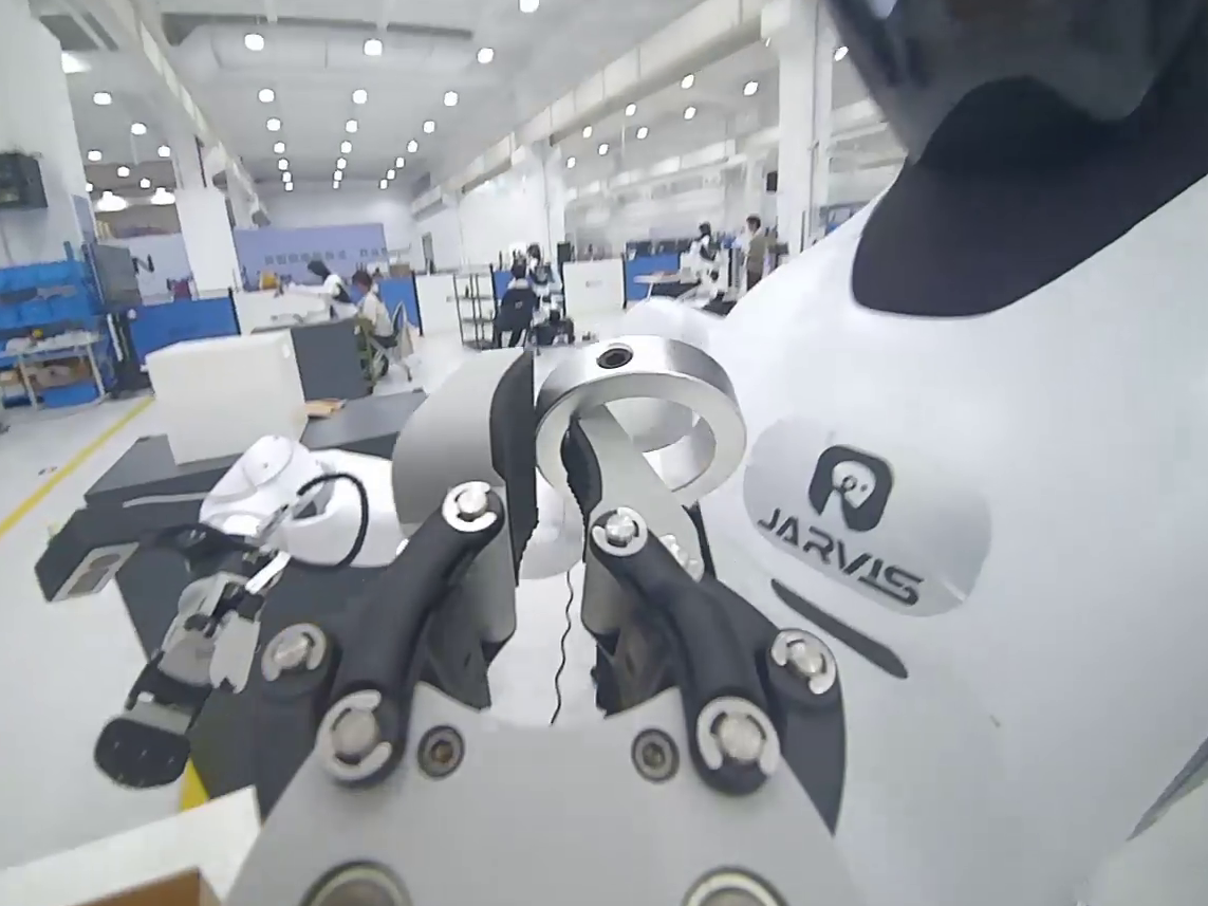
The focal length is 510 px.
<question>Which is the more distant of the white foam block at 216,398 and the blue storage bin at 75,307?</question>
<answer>The blue storage bin</answer>
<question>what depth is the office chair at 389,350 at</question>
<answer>~190.2 inches</answer>
